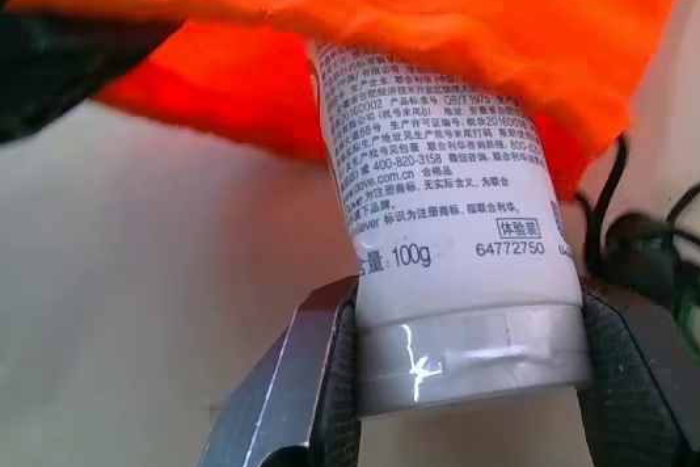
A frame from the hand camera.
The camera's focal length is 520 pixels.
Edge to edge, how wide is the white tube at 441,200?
3.5 centimeters
